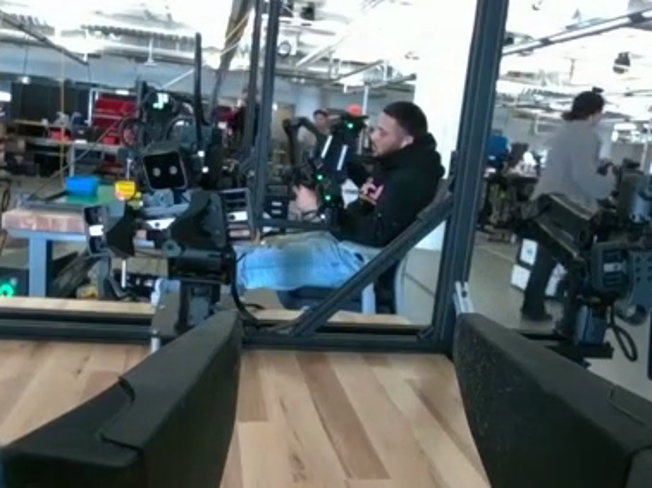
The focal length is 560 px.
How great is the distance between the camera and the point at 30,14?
13.827ft

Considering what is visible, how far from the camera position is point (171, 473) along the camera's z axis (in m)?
0.066

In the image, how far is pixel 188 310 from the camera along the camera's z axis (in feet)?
2.422

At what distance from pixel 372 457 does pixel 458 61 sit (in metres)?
4.178

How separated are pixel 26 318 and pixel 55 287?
44.65 inches

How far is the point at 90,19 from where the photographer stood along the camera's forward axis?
13.913 ft

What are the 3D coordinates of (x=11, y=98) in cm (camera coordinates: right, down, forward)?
(-248.1, -114.6, 427.6)

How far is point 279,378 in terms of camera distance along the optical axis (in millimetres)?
668

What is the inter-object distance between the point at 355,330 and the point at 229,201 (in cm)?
30.8

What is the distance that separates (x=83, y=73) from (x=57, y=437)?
489.2 centimetres

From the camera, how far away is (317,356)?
2.457 ft

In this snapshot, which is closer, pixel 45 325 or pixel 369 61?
pixel 45 325

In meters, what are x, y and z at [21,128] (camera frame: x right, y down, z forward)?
(-2.429, -0.927, 4.334)

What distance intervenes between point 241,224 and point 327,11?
4164 mm

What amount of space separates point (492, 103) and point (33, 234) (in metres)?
1.358

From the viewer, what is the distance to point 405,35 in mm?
4387

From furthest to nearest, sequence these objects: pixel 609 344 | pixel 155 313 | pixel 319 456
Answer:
pixel 609 344, pixel 155 313, pixel 319 456

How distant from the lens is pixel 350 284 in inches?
31.12

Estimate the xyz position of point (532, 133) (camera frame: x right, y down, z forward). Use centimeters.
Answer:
(175.6, -94.9, 480.6)

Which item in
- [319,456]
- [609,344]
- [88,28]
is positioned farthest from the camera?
[88,28]

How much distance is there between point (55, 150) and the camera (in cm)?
437.4

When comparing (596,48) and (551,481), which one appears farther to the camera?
(596,48)

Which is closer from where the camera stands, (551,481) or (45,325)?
(551,481)
